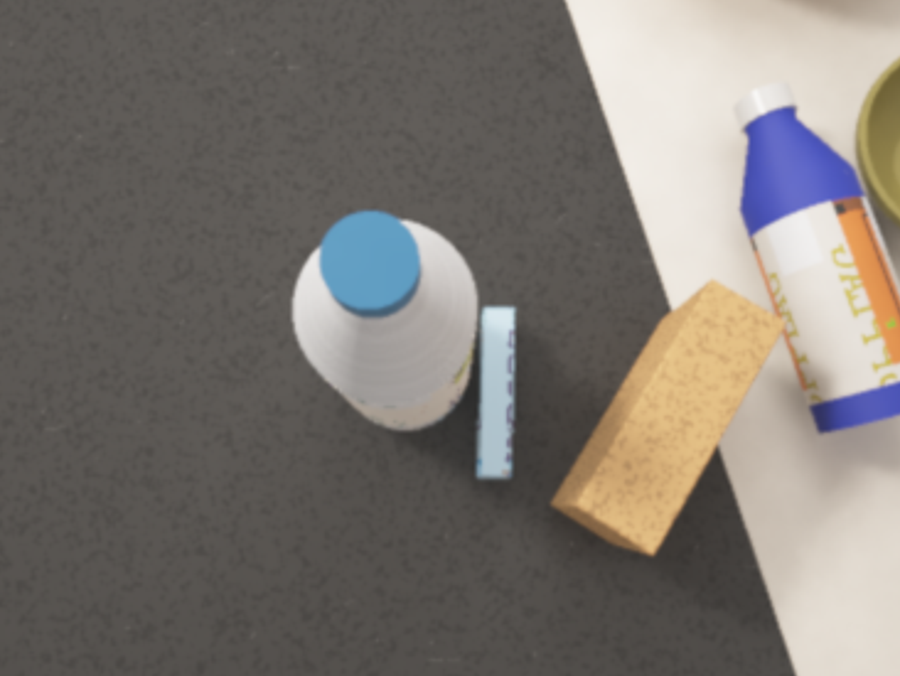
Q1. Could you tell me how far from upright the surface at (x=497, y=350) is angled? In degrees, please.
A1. 89 degrees

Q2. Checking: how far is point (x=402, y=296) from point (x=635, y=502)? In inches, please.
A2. 6 inches

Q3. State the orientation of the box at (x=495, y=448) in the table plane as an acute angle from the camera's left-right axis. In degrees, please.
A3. 88 degrees

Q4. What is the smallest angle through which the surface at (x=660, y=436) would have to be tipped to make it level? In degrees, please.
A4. 0 degrees

